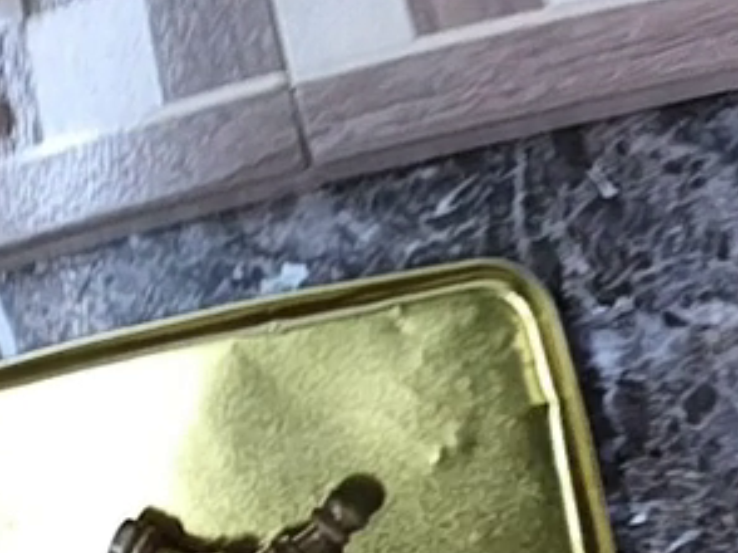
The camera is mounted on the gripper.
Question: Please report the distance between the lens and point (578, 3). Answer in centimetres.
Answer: 17.3 centimetres

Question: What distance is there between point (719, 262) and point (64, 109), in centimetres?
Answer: 15.9 centimetres

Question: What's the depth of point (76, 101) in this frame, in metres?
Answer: 0.182 metres

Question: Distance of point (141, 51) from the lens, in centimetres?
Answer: 18.2 centimetres

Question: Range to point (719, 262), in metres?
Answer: 0.199 metres

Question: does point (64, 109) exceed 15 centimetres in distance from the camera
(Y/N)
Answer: Y

